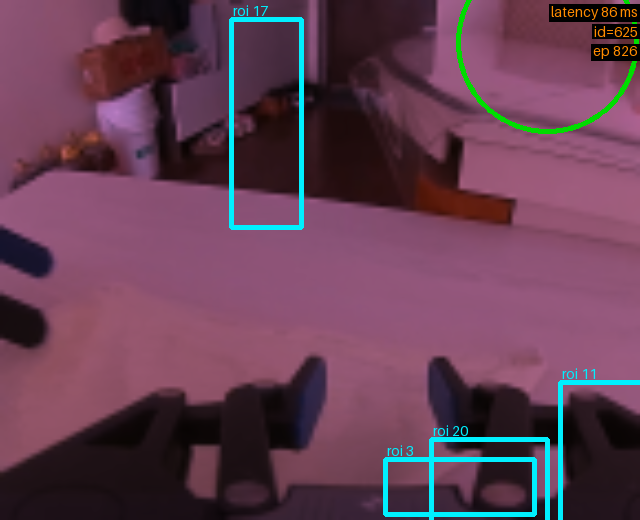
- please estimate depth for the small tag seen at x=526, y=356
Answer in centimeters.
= 20.5
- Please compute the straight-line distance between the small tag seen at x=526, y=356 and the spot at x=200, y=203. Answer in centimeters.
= 29.0
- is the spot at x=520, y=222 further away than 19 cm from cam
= Yep
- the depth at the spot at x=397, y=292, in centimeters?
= 25.8
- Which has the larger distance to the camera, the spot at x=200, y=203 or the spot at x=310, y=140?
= spot at x=310, y=140
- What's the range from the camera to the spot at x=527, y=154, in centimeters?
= 27.1
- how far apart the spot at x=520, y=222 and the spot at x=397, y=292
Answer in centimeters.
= 13.4
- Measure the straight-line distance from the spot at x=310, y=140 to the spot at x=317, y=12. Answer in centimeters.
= 134.8
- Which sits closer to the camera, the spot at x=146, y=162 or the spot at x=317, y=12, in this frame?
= spot at x=146, y=162
